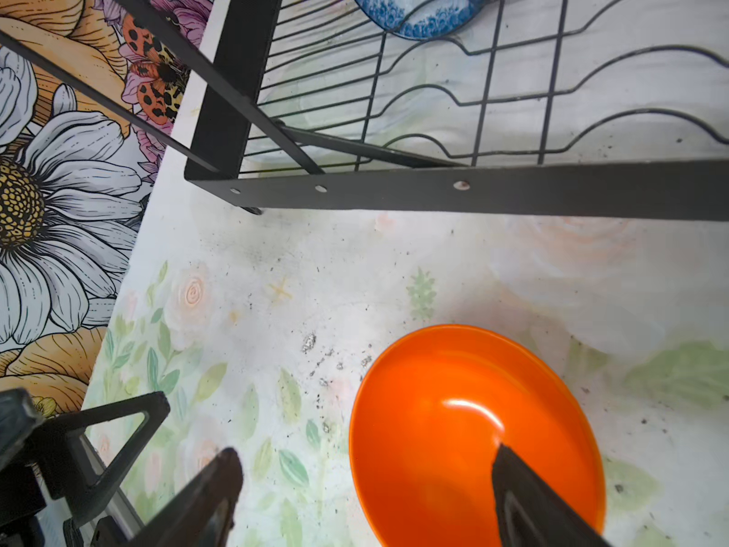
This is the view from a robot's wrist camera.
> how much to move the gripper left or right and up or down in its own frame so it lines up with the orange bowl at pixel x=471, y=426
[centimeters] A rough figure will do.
Right: 6 cm / down: 6 cm.
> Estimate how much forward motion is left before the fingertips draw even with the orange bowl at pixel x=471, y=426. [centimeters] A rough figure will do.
7 cm.
